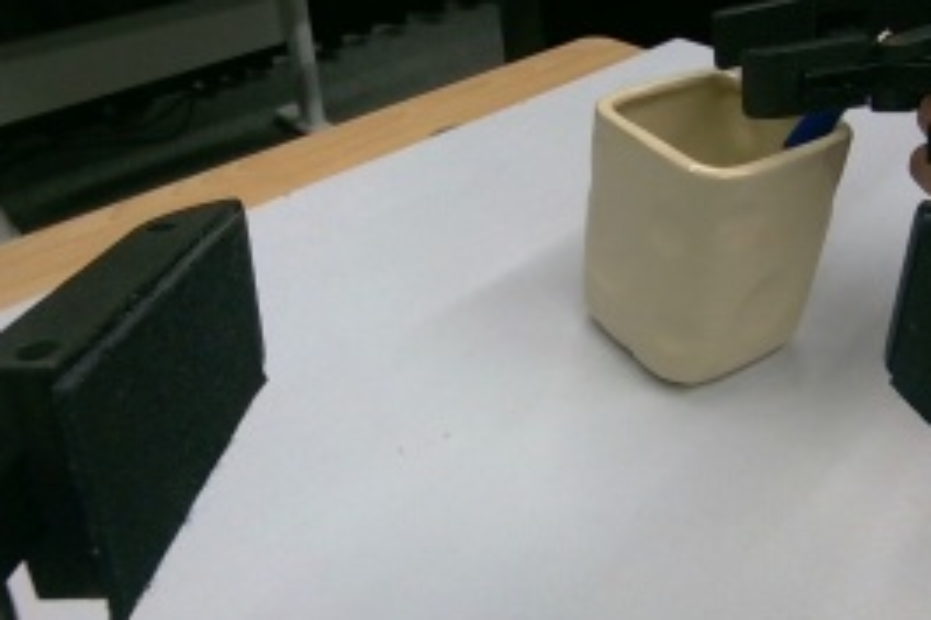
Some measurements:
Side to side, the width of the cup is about 9.6 cm.
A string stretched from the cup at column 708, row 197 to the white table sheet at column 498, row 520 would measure 13.8 cm.
